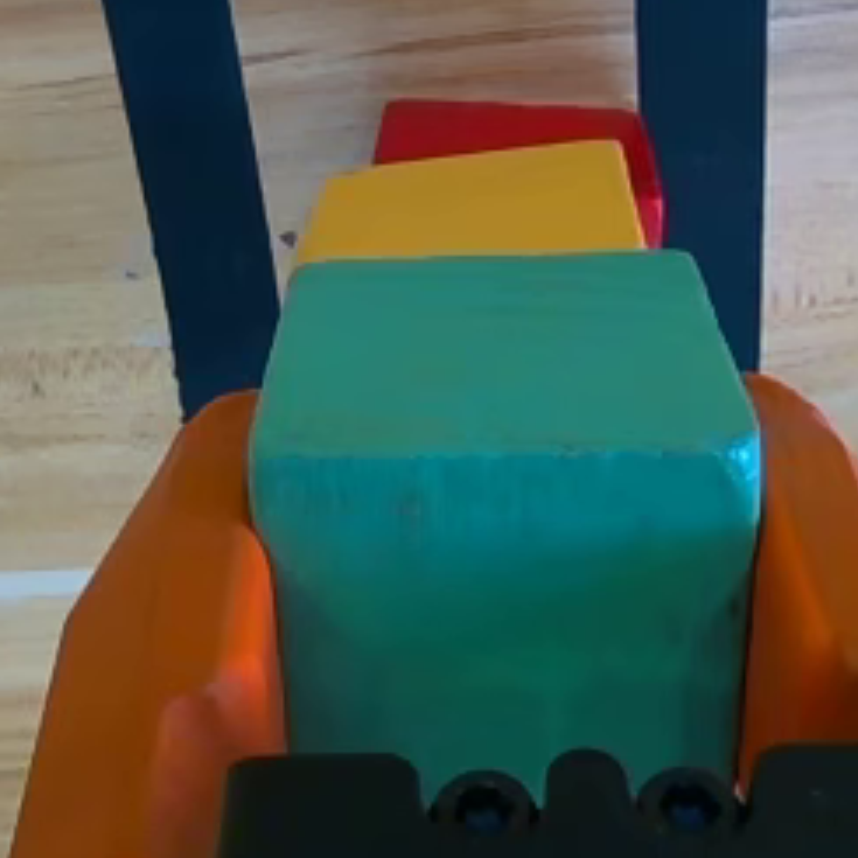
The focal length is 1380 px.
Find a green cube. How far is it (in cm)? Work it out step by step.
Location: (499, 506)
Edge pixels: (261, 534), (758, 517)
Apparent size = sqrt((758 - 261)**2 + (534 - 517)**2) = 497 px
Actual size ~ 4.0 cm
Depth = focal length * actual size / apparent size = 1380 * 4.0 / 497 = 11.1 cm
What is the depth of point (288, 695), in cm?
12.1
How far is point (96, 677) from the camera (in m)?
0.101
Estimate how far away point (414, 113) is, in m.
0.216
